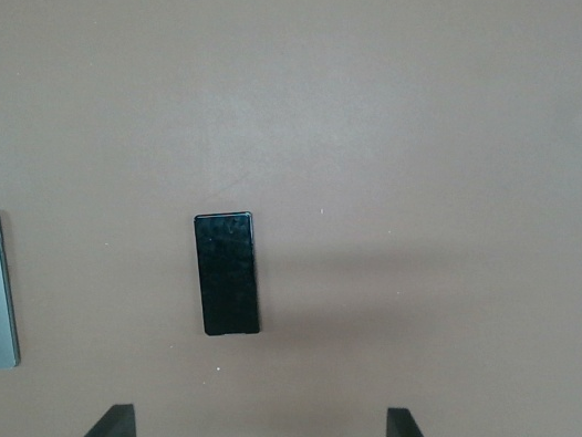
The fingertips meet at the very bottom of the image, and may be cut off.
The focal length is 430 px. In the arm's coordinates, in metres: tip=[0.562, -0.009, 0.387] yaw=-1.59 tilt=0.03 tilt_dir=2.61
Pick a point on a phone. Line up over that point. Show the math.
Phone: pixel (222, 235)
Spot straight below the gripper: (287, 264)
Error right in the image ≈ -0.081 m
Error up in the image ≈ 0.038 m
Image right, in the arm's axes = (cos(yaw), sin(yaw)) = (cos(-1.59), sin(-1.59)) = (-0.019, -1.000)
Image up, in the arm's axes = (-sin(yaw), cos(yaw)) = (1.000, -0.019)
Move = error right × image right + error up × image up = -0.081 × (-0.019, -1.000) + 0.038 × (1.000, -0.019) = (0.040, 0.080) m
Target = tip + move = (0.562, -0.009) + (0.040, 0.080) = (0.602, 0.071) m
Length of the move = √(0.040² + 0.080²) = 0.089 m
Lined up before moving (within 0.02 m)? 0.089 ≥ 0.02, so no
